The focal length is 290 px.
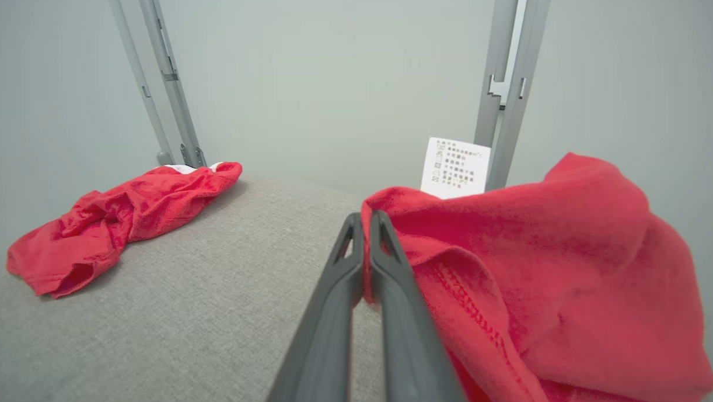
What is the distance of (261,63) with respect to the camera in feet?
2.52

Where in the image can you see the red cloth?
[537, 293]

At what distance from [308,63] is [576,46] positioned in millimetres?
538

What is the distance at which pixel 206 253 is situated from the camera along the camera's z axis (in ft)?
0.98

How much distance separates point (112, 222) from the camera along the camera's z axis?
329mm

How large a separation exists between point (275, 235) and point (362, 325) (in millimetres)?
153

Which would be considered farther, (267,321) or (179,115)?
(179,115)

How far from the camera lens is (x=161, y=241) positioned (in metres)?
0.32

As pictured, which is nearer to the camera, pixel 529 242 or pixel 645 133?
pixel 529 242

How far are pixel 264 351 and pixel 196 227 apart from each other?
207mm

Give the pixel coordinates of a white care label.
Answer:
(455,166)

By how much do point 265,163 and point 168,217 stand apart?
0.63 metres

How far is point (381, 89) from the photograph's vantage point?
0.63 m

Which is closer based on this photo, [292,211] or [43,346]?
[43,346]

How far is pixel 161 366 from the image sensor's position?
0.20m

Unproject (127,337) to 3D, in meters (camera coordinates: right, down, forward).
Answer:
(-0.177, 0.105, 0.216)

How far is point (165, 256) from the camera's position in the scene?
0.974 feet

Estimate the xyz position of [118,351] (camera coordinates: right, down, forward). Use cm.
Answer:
(-17.7, 11.2, 20.7)

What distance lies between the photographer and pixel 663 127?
1.368 ft
